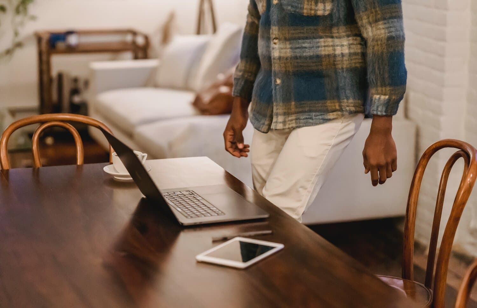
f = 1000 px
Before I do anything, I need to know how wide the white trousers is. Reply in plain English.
About 0.43 m.
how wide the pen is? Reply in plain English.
Just about 0.01 m.
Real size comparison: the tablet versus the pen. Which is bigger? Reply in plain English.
The tablet is physically larger.
